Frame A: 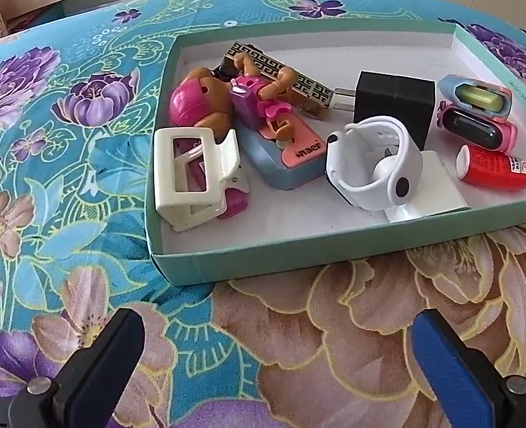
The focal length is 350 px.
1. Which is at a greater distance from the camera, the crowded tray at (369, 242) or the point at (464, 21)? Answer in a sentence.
Seen from the camera, of the crowded tray at (369, 242) and the point at (464, 21) the further one is the point at (464, 21).
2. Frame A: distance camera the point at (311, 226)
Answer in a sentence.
Looking through the camera, the point at (311, 226) is about 7.4 inches away.
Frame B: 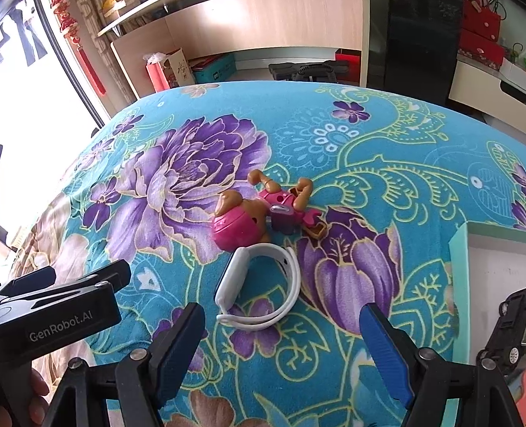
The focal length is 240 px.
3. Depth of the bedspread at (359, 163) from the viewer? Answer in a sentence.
The depth of the bedspread at (359, 163) is 7.9 inches.
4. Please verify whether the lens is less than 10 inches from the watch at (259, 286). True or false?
true
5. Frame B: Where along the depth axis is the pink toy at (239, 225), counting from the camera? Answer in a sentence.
From where the picture was taken, the pink toy at (239, 225) is about 5.9 inches away.
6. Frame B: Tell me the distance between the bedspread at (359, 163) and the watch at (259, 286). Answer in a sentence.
The actual distance between the bedspread at (359, 163) and the watch at (259, 286) is close to 5.5 inches.
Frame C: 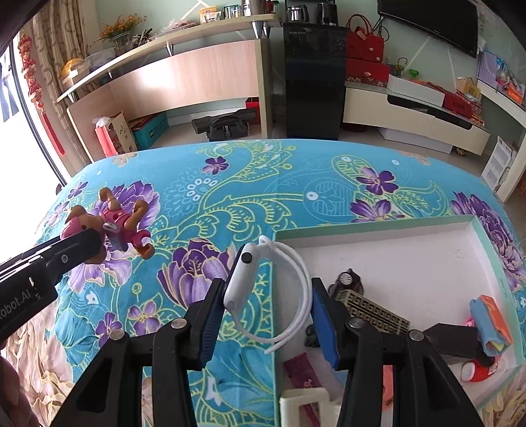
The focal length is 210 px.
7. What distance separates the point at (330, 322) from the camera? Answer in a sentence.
The z-distance from the camera to the point at (330, 322) is 3.0 inches.
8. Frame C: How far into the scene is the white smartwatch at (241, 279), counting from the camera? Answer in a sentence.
The white smartwatch at (241, 279) has a depth from the camera of 3.9 inches.
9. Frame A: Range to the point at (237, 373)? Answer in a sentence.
The photo places the point at (237, 373) at a depth of 5.7 inches.
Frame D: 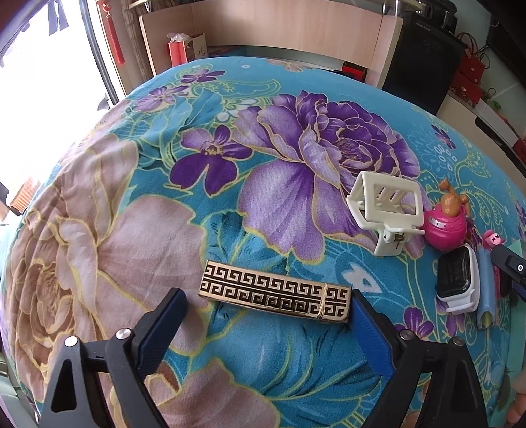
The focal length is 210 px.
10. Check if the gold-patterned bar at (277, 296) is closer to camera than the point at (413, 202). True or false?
true
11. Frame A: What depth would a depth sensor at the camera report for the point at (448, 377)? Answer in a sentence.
In camera coordinates, the point at (448, 377) has a depth of 3.1 inches.
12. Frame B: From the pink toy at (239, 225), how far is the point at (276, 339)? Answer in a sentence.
Measured in 3D, the distance from the pink toy at (239, 225) to the point at (276, 339) is 3.0 inches.
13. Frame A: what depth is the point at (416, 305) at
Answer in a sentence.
The photo places the point at (416, 305) at a depth of 6.2 inches.
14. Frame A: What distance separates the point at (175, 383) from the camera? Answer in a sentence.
Seen from the camera, the point at (175, 383) lies at a depth of 5.6 inches.
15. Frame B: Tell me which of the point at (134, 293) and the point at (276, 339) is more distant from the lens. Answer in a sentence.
When the point at (134, 293) and the point at (276, 339) are compared by camera distance, the farther is the point at (134, 293).
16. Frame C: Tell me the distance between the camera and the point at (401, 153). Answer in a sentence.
The point at (401, 153) appears at a camera distance of 12.7 inches.
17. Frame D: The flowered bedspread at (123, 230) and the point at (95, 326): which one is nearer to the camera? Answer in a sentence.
When the flowered bedspread at (123, 230) and the point at (95, 326) are compared by distance to the camera, the closer is the point at (95, 326).
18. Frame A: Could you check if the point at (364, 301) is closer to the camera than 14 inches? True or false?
true
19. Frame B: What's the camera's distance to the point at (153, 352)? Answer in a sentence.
Along the camera's viewing axis, the point at (153, 352) is 2.7 inches out.
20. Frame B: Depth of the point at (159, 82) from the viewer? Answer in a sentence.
In camera coordinates, the point at (159, 82) has a depth of 43.9 inches.
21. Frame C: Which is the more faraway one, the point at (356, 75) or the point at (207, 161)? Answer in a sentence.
Between the point at (207, 161) and the point at (356, 75), the one that lies farther from the camera is the point at (356, 75).
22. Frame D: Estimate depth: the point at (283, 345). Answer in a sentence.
Along the camera's viewing axis, the point at (283, 345) is 3.7 inches out.
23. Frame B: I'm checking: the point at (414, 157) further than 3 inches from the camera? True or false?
true
